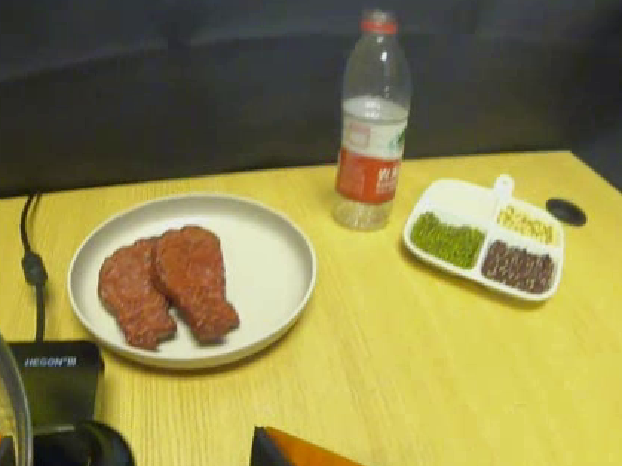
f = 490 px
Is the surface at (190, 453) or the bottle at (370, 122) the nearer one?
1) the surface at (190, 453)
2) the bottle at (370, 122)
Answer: 1
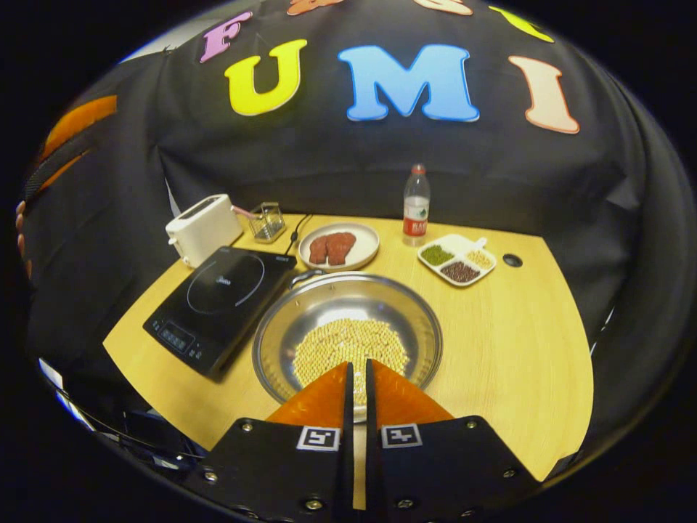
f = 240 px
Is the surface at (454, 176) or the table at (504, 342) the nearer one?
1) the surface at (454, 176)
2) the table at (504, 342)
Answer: 2
